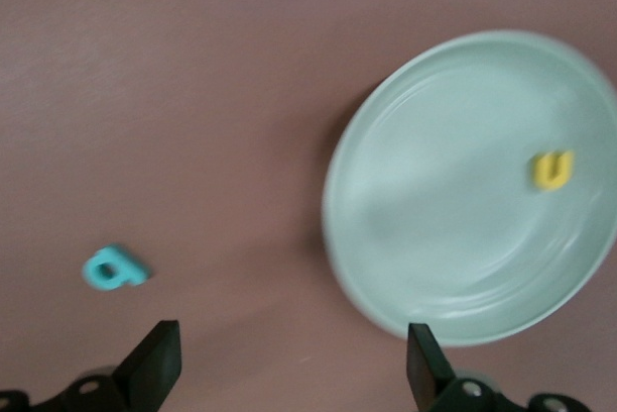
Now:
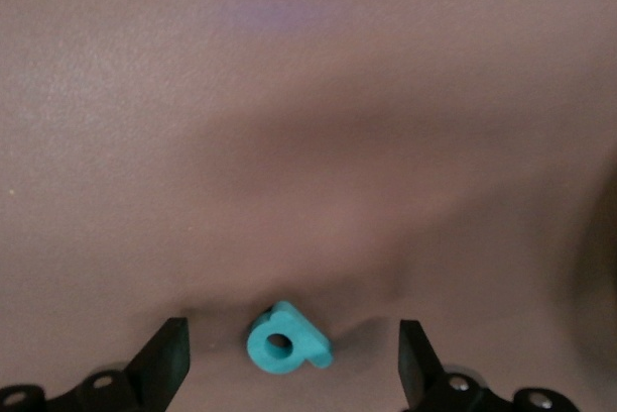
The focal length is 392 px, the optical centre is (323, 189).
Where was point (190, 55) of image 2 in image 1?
[23, 92]
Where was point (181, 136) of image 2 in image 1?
[25, 142]
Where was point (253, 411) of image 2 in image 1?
[99, 317]
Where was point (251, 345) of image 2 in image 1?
[84, 271]
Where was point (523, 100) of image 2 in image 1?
[245, 110]
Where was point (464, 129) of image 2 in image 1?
[209, 130]
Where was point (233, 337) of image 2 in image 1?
[78, 269]
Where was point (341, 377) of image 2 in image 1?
[154, 292]
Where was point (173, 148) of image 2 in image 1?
[21, 150]
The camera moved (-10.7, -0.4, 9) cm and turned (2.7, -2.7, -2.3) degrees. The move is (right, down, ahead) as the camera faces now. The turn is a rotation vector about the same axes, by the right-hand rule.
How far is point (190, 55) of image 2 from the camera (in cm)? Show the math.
In image 1: (23, 92)
Lens distortion: small
Corrected for the turn = (23, 92) rotated by (-2.7, 2.7, 2.3) degrees = (58, 103)
Shift in x = 58 - 190 = -132 px
Pixels from centre = 58 - 323 = -265 px
Depth = (focal length · move right - pixels from centre · move ahead) / shift = (392 · (-10.7) - (-265) · 9) / (-132) = (-4194.4 - (-2385)) / (-132) = -1809.4 / (-132) = 13.7 cm
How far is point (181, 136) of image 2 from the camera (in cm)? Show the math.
In image 1: (25, 142)
Lens distortion: small
Corrected for the turn = (25, 142) rotated by (-2.7, 2.7, 2.3) degrees = (56, 151)
Shift in x = 56 - 181 = -125 px
Pixels from centre = 56 - 323 = -267 px
Depth = (focal length · move right - pixels from centre · move ahead) / shift = (392 · (-10.7) - (-267) · 9) / (-125) = (-4194.4 - (-2403)) / (-125) = -1791.4 / (-125) = 14.3 cm
